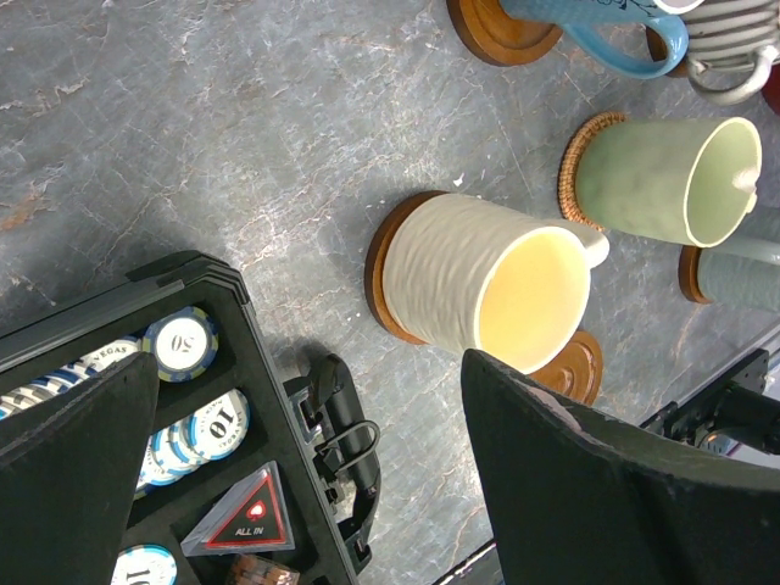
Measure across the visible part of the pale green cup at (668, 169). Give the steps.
Actual size ≈ 8.4 cm
Edges: (668, 120), (668, 240)
Size in the image = 240 - 120 = 120 px
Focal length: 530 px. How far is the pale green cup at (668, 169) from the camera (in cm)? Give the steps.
Distance from the camera = focal length · actual size / size in the image = 530 · 8.4 / 120 = 37.1 cm
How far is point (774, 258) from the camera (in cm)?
44.6
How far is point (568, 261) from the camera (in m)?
0.312
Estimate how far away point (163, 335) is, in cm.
26.1
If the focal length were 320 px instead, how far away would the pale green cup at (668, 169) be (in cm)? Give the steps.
Distance from the camera = focal length · actual size / size in the image = 320 · 8.4 / 120 = 22.4 cm
